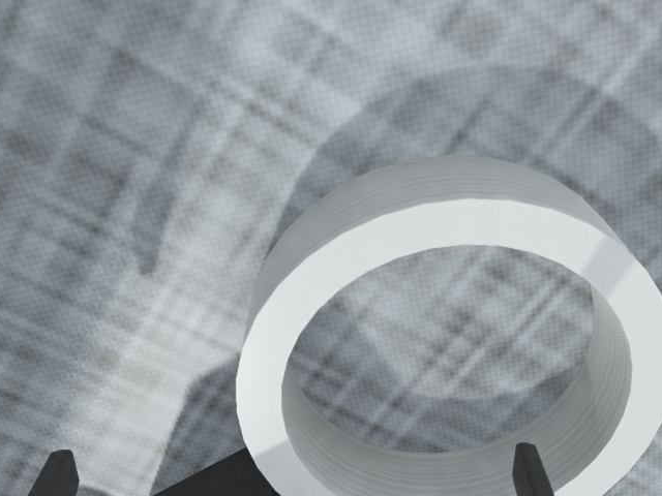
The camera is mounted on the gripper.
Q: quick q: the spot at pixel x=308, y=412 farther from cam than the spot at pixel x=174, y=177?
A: Yes
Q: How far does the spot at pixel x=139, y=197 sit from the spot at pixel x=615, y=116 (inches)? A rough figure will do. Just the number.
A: 4
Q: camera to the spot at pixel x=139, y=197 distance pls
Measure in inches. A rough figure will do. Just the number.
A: 6
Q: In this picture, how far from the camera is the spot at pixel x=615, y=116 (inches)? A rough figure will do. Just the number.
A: 6
